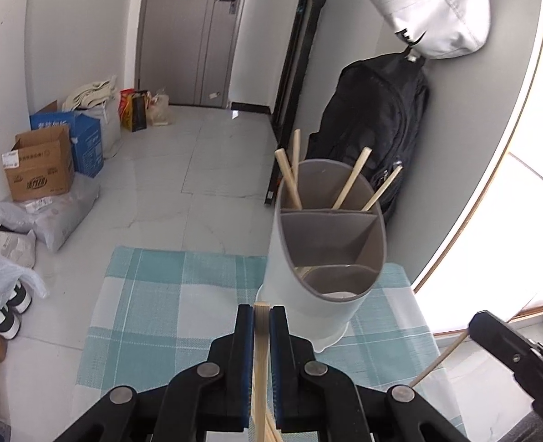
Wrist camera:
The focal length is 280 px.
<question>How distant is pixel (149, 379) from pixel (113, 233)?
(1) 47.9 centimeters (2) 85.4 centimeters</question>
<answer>2</answer>
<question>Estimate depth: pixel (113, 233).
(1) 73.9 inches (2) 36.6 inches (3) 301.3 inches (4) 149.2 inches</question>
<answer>2</answer>
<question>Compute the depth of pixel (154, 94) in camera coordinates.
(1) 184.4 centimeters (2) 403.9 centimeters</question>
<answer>1</answer>
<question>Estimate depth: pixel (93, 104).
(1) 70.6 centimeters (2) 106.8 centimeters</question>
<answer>2</answer>
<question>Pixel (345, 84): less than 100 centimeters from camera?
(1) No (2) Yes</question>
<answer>2</answer>
